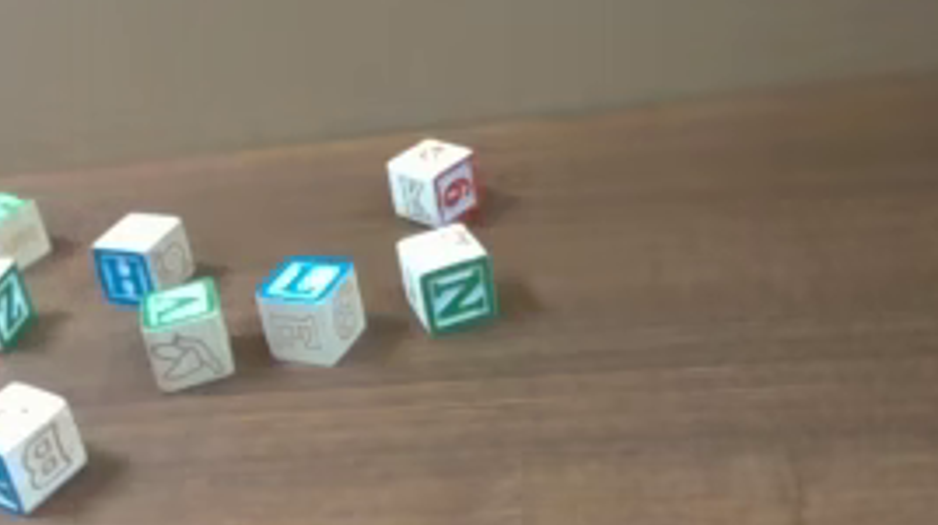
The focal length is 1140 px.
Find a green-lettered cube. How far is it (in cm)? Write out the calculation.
Pixel: (439, 257)
Edge pixels: (437, 233), (460, 328)
Apparent size = √((460 − 437)² + (328 − 233)²) = 98 px
Actual size ≈ 3.9 cm
Depth = focal length × actual size ÷ apparent size = 1140 × 3.9 ÷ 98 = 45.4 cm
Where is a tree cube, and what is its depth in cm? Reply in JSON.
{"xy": [19, 442], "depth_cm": 38.4}
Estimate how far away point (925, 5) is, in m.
0.594
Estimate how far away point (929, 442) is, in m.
0.359
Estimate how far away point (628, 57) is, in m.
0.617
